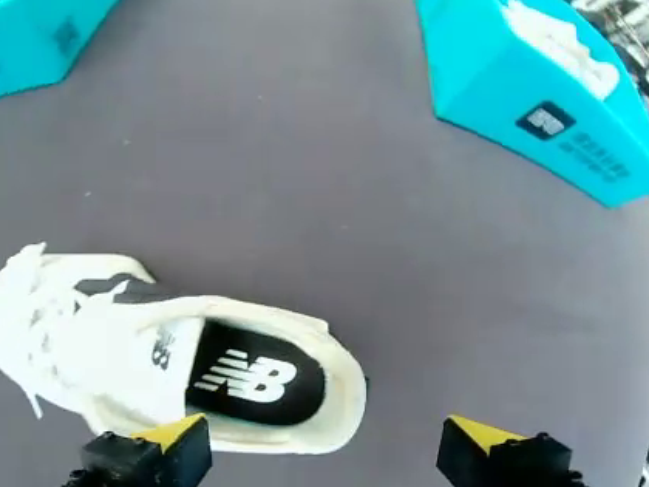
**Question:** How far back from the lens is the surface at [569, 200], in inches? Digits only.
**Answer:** 14.0

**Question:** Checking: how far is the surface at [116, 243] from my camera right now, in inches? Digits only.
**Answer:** 8.7

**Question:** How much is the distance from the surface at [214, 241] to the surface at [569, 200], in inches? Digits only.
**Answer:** 17.3

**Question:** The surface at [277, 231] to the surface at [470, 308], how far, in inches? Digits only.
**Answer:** 7.2

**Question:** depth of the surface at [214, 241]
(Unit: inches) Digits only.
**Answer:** 9.4

